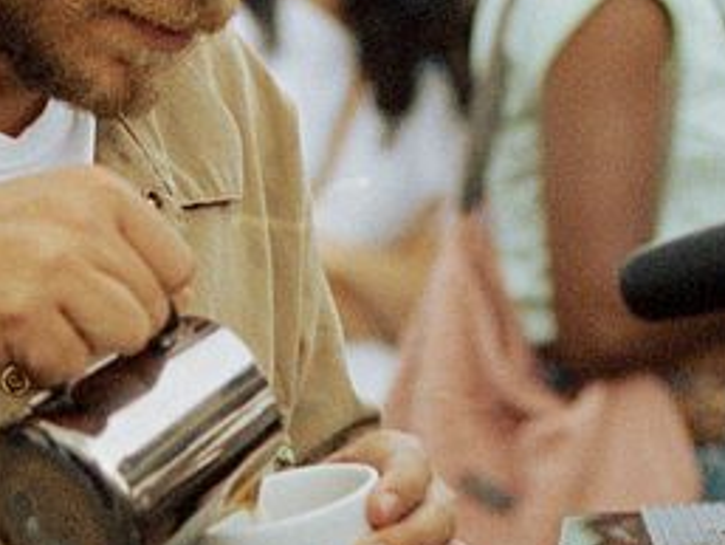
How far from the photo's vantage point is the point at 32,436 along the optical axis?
1.37m

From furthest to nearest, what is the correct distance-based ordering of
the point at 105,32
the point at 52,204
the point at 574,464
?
the point at 574,464
the point at 105,32
the point at 52,204

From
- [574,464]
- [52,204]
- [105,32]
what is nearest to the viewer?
[52,204]

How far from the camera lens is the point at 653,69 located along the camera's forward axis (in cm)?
279

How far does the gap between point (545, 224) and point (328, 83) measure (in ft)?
5.74

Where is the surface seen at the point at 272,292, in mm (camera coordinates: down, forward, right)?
(16, 2046, -71)

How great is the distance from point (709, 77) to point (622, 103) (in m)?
0.11

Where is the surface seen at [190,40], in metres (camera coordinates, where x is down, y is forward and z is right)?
(-0.17, 1.90, -0.13)

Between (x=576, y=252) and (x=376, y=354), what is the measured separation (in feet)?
4.57

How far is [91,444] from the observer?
4.47 ft

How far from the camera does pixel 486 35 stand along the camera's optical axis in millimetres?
2940

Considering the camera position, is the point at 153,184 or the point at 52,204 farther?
the point at 153,184

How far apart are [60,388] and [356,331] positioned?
8.93 feet

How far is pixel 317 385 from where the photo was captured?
6.77ft

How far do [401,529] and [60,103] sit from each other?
0.46 m

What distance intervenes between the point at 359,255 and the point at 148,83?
2301mm

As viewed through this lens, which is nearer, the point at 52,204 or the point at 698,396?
the point at 52,204

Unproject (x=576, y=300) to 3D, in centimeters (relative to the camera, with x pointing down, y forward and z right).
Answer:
(3, 275, 22)

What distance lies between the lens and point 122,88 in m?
1.87

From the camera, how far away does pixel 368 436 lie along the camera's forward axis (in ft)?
6.21

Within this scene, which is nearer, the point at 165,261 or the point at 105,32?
the point at 165,261

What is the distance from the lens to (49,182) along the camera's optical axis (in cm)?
146

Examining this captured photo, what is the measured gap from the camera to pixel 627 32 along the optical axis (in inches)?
110
